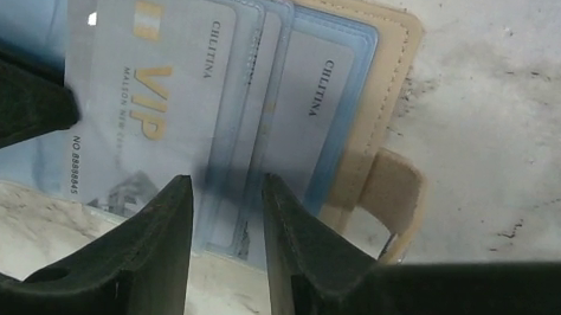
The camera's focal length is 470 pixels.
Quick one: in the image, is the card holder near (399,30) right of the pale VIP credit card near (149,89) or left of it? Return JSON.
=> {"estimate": "right"}
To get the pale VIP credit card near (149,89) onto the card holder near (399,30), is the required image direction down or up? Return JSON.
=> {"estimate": "up"}
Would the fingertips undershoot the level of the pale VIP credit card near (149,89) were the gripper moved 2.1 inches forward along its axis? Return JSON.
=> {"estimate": false}
